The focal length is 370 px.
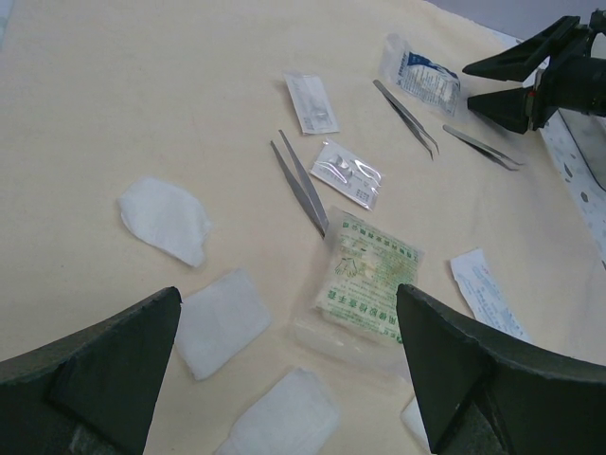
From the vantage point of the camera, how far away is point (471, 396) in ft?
0.276

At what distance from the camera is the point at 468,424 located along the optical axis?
86mm

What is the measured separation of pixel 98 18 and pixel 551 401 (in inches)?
15.68

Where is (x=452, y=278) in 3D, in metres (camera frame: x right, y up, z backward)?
(0.133, -0.044, -0.343)

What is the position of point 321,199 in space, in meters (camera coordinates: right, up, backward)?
(0.011, 0.027, -0.323)

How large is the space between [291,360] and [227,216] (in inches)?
4.50

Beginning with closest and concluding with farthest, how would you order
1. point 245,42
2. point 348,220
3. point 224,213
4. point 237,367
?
point 237,367, point 224,213, point 348,220, point 245,42

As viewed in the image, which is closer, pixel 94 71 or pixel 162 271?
pixel 162 271

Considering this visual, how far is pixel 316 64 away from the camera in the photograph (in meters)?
0.403

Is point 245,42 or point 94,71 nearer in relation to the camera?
point 94,71

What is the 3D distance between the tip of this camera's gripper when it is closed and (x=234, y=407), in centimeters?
11.9

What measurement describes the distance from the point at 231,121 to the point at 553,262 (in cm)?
37.9

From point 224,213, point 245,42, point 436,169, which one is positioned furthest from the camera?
point 436,169

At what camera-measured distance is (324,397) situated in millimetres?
247

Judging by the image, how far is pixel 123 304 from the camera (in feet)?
0.739

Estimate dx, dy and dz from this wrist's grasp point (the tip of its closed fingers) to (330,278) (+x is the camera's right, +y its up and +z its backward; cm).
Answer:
(2.4, -1.1, -12.5)

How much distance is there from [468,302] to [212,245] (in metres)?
0.234

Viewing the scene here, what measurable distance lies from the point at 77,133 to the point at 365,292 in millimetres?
238

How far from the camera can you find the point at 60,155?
25.0 centimetres

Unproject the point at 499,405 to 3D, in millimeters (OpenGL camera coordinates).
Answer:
(38, -34, -72)

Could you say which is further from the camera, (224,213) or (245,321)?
(224,213)

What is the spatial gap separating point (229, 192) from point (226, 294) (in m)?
0.082

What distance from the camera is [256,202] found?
0.968 feet

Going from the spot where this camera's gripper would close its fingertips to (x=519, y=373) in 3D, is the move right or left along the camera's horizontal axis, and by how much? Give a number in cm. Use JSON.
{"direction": "right", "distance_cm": 4.6}

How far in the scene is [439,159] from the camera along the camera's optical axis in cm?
41.6

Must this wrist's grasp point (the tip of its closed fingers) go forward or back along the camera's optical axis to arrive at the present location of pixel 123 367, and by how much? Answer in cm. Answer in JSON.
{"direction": "back", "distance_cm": 4.8}

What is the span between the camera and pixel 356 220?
1.008 feet
